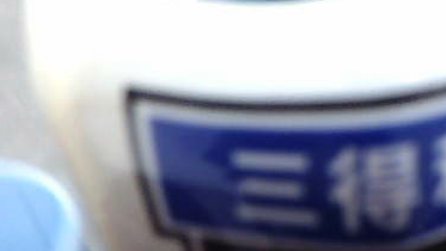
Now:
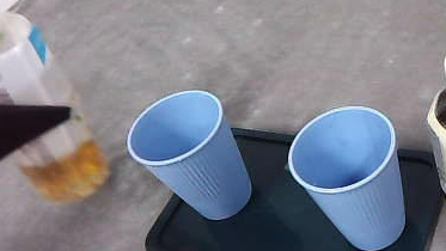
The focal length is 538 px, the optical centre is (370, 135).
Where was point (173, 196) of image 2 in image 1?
out of view
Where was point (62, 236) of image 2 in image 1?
out of view
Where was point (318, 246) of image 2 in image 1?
out of view
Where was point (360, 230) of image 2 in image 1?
out of view
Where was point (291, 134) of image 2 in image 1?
out of view
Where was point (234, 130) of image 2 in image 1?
out of view
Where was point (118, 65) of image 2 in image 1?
out of view
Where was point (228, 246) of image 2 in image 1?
out of view
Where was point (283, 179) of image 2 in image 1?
out of view
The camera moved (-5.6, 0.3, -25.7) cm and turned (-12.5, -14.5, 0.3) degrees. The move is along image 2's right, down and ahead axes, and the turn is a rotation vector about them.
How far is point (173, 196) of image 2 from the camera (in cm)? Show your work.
Same point in image 1: out of view, so can't triangulate
Estimated depth: about 54.5 cm
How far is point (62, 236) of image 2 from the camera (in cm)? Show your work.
Same point in image 1: out of view, so can't triangulate
Estimated depth: about 54.9 cm
